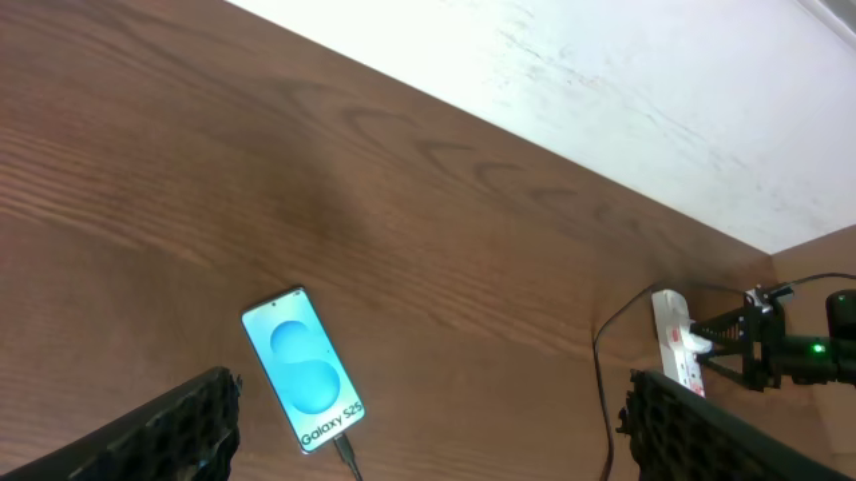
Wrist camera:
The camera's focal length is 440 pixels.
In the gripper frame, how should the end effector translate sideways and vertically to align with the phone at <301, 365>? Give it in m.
left by 0.126, down by 0.222
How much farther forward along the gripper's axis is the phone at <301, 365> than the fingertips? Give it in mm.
254
